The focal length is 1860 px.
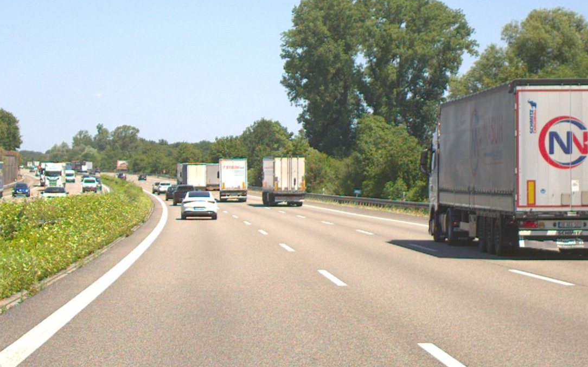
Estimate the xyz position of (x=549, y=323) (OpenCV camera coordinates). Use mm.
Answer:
(2991, 1627, 21861)

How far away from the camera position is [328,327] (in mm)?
21386

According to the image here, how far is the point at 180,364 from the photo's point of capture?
1660cm

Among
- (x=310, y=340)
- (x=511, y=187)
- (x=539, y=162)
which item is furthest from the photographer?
(x=511, y=187)

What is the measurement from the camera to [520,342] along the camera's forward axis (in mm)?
19143

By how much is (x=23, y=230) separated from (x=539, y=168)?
11368mm

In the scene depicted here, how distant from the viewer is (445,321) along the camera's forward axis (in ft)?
72.9

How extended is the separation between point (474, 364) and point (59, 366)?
146 inches

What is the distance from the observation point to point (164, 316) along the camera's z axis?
22842mm

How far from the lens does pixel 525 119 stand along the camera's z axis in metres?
43.2

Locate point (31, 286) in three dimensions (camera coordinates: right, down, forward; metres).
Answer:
(-3.89, 1.52, 27.47)

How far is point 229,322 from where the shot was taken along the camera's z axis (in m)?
21.8

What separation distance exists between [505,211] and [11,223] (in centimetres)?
1449

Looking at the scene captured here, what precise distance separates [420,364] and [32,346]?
4.18 m

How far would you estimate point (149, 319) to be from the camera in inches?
884

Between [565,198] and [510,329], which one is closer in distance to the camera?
[510,329]

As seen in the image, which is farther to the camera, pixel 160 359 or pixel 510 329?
pixel 510 329

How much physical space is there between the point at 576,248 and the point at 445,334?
2130 centimetres

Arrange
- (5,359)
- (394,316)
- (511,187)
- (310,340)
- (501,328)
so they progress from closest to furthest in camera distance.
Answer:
1. (5,359)
2. (310,340)
3. (501,328)
4. (394,316)
5. (511,187)

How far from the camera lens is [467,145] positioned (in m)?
52.6

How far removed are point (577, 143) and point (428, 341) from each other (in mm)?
22268

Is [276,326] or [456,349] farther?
[276,326]

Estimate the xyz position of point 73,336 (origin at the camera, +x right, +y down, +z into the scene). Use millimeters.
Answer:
(-2331, 1608, 19574)
